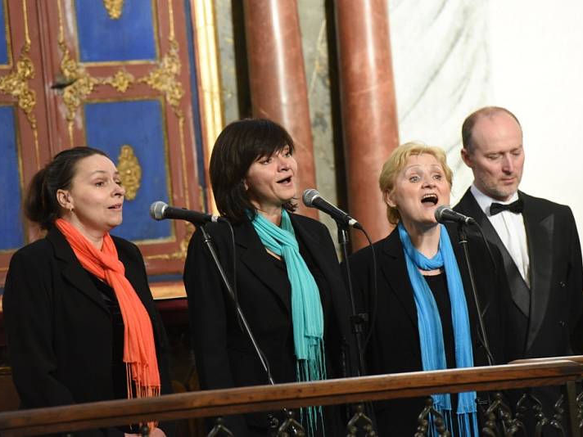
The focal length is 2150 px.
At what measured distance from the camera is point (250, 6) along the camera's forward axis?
14008 millimetres

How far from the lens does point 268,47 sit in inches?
546

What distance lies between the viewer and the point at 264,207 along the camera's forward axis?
24.6ft

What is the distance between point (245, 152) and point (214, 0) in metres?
7.20

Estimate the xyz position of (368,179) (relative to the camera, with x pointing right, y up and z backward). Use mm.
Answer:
(490, 249, -13781)

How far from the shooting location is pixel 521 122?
14593 mm

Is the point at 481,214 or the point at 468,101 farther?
the point at 468,101

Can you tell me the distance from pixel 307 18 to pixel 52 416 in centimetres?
947

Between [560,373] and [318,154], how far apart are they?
8.45 meters

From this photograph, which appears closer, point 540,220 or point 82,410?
point 82,410

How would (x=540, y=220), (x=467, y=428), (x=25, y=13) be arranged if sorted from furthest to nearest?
(x=25, y=13)
(x=540, y=220)
(x=467, y=428)

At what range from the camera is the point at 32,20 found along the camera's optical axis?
14.1m

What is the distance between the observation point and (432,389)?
5.99m

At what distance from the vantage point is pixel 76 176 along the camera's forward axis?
7.72 metres

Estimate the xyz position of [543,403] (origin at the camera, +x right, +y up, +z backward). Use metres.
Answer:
(0.93, -0.69, -8.00)

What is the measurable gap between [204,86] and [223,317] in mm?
7625

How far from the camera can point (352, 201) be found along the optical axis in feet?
45.4

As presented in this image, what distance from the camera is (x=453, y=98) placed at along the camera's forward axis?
1455 cm

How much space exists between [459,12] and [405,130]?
0.92m

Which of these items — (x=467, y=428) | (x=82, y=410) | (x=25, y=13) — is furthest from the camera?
(x=25, y=13)

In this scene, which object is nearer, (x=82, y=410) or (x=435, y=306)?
(x=82, y=410)

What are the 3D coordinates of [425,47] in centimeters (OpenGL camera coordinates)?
(91, 116, -1461)

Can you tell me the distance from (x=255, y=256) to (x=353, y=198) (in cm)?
670
